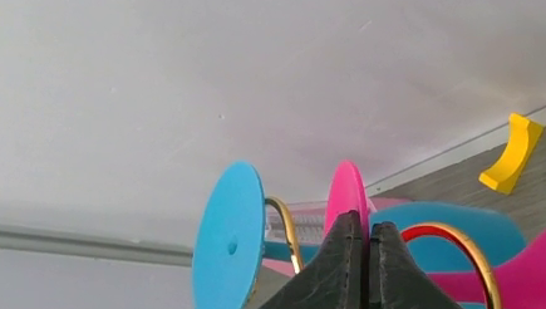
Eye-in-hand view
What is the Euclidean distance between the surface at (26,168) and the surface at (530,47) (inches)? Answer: My estimate is 21.9in.
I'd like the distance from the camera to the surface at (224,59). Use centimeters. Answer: About 45.9cm from the camera.
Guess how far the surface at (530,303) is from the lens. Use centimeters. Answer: Looks like 15.3cm.
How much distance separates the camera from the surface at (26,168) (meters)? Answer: 0.675m from the camera.
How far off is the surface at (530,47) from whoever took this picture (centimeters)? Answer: Roughly 41.8cm.
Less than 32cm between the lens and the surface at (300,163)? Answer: nope
